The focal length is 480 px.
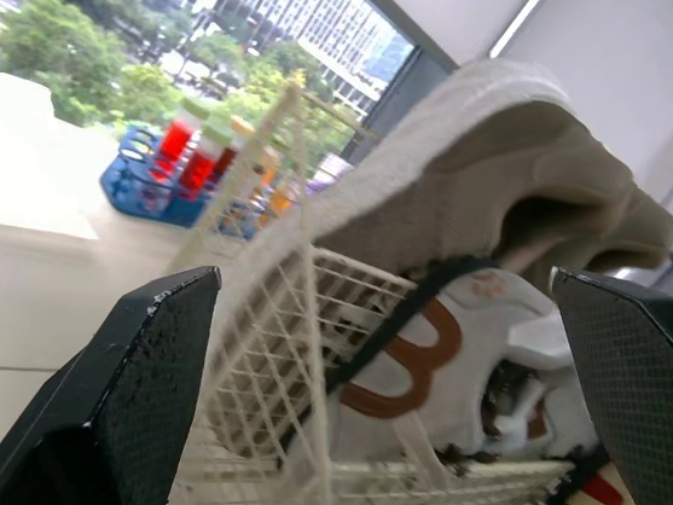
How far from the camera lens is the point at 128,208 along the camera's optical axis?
513 millimetres

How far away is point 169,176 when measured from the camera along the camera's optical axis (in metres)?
0.543

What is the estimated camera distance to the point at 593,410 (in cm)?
8.9

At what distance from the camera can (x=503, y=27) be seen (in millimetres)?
1230

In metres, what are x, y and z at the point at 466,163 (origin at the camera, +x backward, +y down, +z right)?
(-0.233, -0.044, 0.065)

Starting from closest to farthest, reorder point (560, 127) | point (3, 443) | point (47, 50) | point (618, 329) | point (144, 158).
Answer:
1. point (3, 443)
2. point (618, 329)
3. point (560, 127)
4. point (144, 158)
5. point (47, 50)

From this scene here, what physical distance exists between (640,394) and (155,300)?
0.078 metres

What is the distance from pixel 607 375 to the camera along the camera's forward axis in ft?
0.274

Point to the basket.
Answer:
(297, 319)

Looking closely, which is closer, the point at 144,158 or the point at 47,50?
the point at 144,158

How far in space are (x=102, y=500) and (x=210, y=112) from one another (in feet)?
1.834

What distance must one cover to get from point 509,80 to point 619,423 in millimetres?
198

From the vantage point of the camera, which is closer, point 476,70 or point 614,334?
point 614,334

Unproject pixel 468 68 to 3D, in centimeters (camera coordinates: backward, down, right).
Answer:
(-25.3, -10.0, 7.1)

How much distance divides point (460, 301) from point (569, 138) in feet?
0.328

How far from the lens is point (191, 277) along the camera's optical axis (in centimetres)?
9.2

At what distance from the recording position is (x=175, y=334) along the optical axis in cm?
8.0

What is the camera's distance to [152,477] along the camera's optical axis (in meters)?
0.073
